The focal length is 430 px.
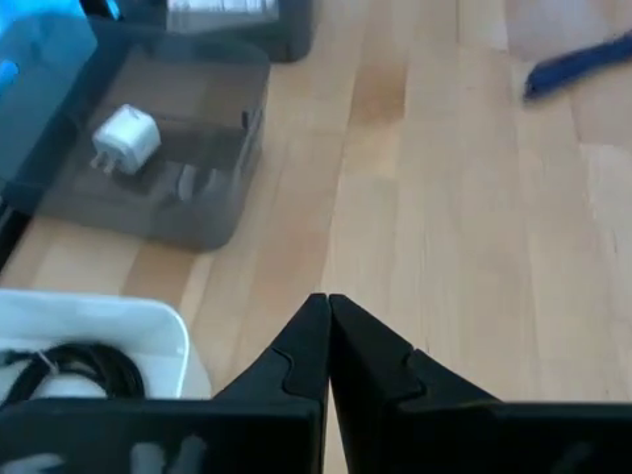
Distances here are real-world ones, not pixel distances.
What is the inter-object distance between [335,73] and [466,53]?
128 mm

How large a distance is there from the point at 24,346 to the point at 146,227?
0.107 m

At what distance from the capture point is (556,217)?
12.33 inches

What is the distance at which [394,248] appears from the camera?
30.3 centimetres

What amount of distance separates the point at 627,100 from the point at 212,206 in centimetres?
36.1

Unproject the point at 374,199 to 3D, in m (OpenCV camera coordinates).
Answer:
(0.044, -0.029, 0.328)

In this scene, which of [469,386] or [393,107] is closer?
[469,386]

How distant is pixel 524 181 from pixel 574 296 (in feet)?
0.325

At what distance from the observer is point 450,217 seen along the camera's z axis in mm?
316

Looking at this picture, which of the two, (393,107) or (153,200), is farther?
(393,107)

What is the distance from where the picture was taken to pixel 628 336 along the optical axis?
0.260 metres

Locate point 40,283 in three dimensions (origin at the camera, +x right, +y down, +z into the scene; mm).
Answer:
(-198, 33, 292)

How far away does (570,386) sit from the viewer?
24.5 cm

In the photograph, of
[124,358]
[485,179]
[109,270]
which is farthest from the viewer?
[485,179]

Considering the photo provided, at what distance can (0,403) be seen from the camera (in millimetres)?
237

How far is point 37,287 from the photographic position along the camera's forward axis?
29.0 cm

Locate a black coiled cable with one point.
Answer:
(75, 369)

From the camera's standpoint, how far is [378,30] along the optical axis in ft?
1.440

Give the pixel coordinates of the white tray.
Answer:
(25, 328)
